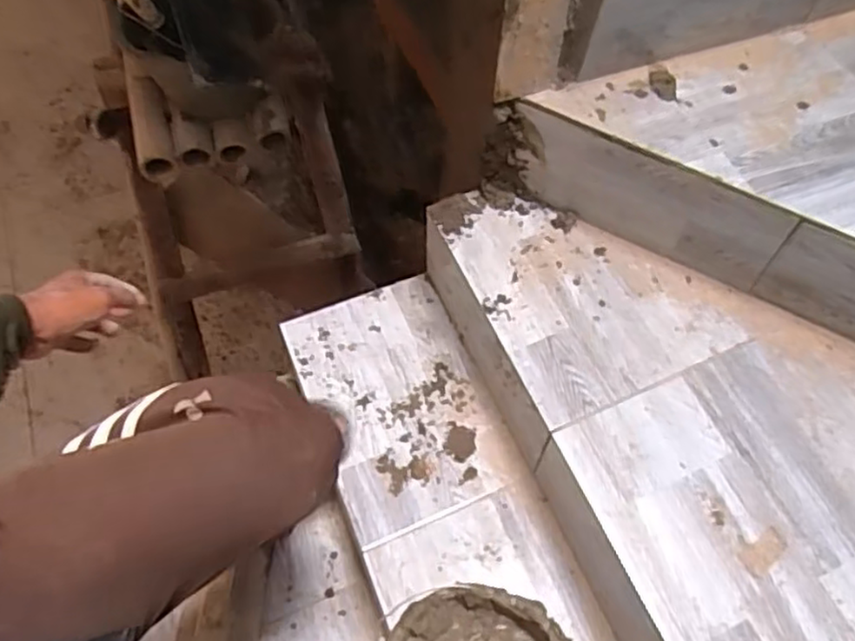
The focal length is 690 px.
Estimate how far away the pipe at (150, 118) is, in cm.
115.3
